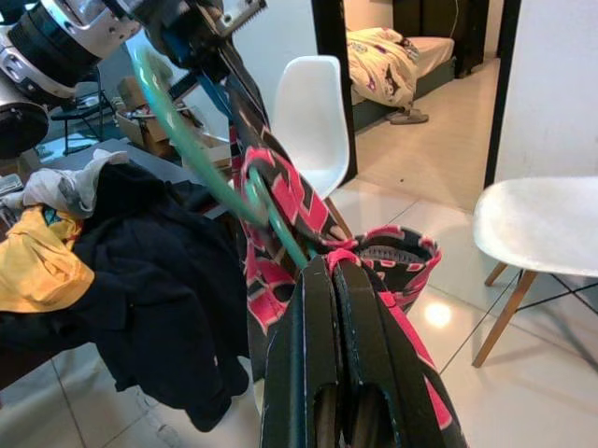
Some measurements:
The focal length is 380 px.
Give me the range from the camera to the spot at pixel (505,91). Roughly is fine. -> 1101 millimeters
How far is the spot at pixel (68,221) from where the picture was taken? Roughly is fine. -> 554 millimeters
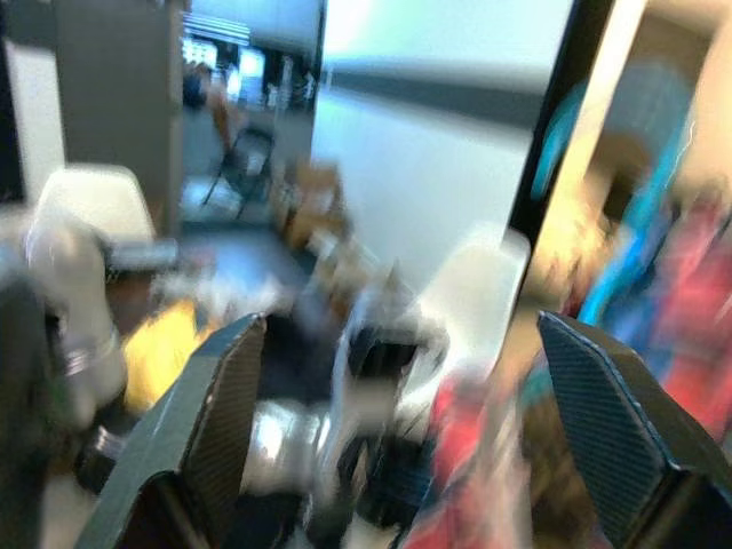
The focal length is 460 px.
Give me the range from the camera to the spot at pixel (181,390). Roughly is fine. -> 80 millimeters
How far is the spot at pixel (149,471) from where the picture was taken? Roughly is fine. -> 66 millimeters
